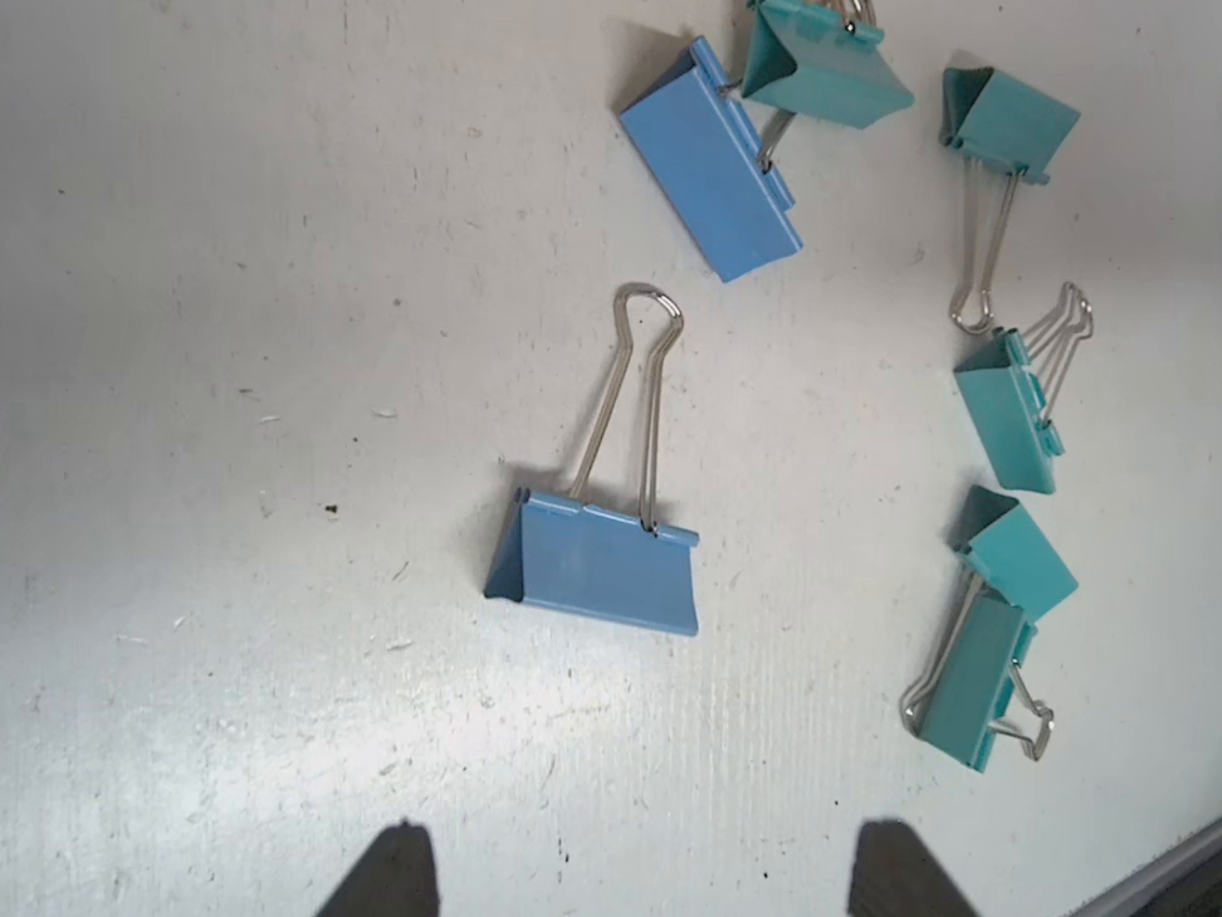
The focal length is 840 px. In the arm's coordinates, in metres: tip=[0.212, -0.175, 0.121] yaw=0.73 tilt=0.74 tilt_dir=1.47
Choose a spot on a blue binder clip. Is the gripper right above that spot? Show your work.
Blue binder clip: pixel (586, 560)
Where the gripper would land: (330, 615)
Error right in the picture ≈ 0.056 m
Error up in the picture ≈ 0.007 m
Picture right, in the arm's axes = (cos(yaw), sin(yaw)) = (cos(0.73), sin(0.73)) = (0.745, 0.667)
Picture up, in the arm's axes = (-sin(yaw), cos(yaw)) = (-0.667, 0.745)
Move = error right · picture right + error up · picture up = 0.056 · (0.745, 0.667) + 0.007 · (-0.667, 0.745) = (0.037, 0.043) m
Target = tip + move = (0.212, -0.175) + (0.037, 0.043) = (0.249, -0.132) m
Length of the move = √(0.037² + 0.043²) = 0.057 m
Lined up (within 0.02 m)? 0.057 ≥ 0.02, so no
